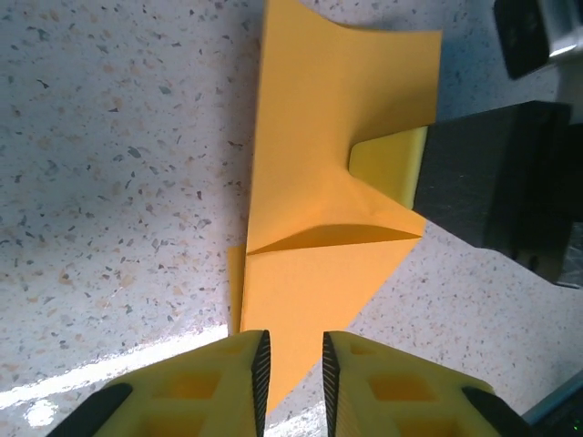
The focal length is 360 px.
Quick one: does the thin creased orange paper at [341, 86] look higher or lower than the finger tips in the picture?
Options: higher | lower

higher

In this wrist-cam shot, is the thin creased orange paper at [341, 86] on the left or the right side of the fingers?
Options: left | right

right

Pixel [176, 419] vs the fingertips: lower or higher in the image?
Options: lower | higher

lower

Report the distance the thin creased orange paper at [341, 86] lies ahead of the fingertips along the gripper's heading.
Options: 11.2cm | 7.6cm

11.2cm

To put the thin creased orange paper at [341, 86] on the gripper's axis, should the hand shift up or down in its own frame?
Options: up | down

up

